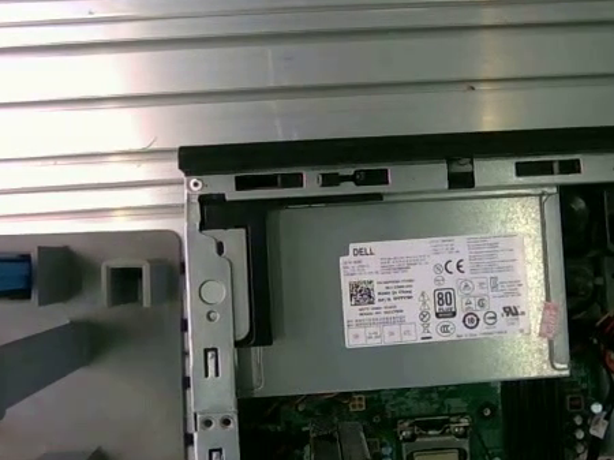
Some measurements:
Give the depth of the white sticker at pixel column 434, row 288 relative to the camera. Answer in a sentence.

The depth of the white sticker at pixel column 434, row 288 is 0.221 metres.

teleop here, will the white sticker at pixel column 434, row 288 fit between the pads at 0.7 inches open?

No.

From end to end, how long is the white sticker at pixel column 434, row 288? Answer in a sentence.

The overall length of the white sticker at pixel column 434, row 288 works out to 0.076 metres.

